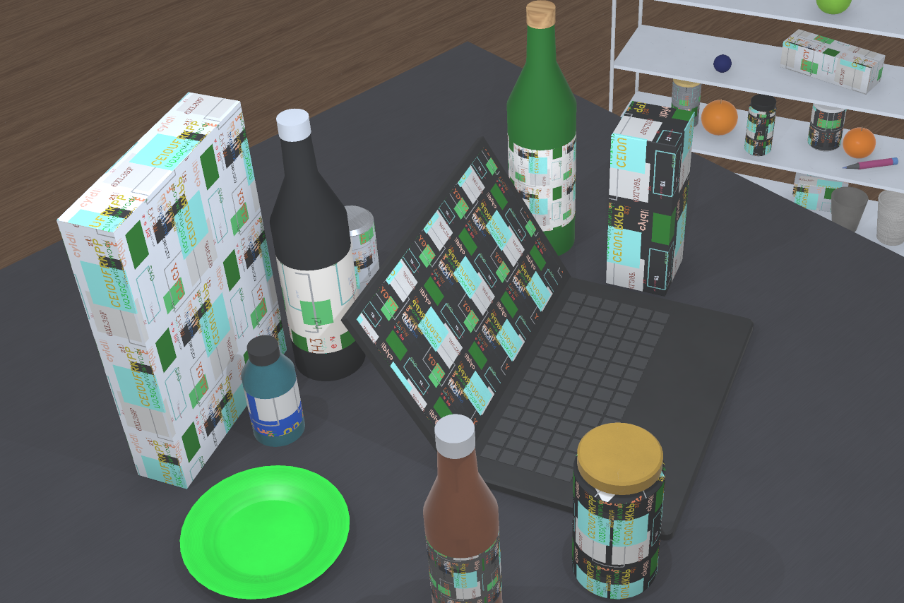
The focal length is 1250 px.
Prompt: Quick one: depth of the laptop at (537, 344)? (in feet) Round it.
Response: 4

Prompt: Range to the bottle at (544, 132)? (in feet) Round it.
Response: 4

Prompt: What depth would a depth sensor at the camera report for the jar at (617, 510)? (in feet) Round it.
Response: 3

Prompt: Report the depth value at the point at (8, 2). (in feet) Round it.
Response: 13

